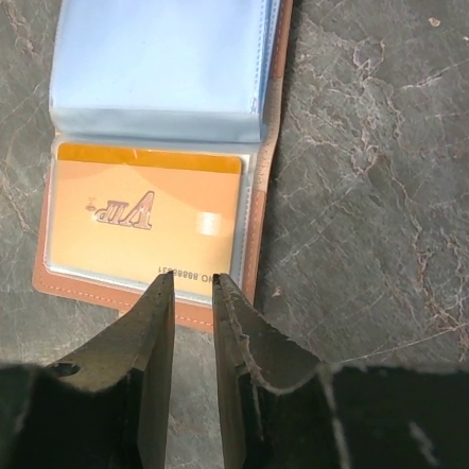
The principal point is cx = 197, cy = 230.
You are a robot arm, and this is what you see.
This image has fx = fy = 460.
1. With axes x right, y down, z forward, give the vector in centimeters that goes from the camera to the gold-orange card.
(-2.1, -1.2, 18.6)
